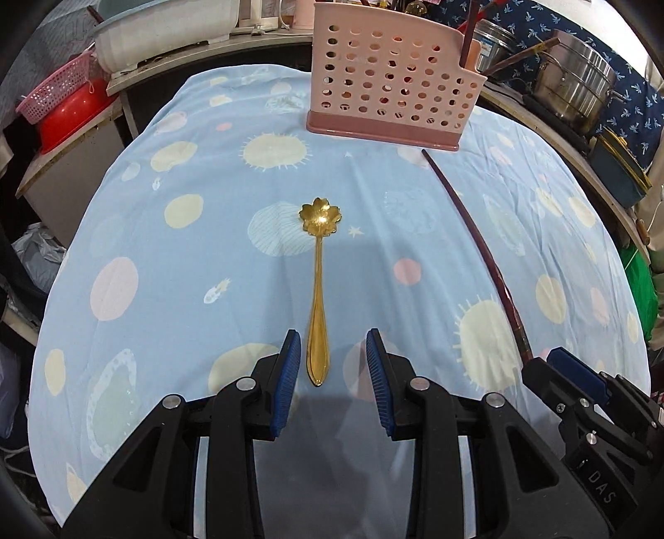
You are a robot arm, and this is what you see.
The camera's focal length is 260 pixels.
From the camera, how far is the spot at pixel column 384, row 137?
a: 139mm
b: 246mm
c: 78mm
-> b
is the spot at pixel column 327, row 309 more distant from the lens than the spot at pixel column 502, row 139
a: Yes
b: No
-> b
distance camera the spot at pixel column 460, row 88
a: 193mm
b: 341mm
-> a
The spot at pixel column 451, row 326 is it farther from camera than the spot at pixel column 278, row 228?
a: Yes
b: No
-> b
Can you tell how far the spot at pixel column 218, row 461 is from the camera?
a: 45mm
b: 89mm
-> a
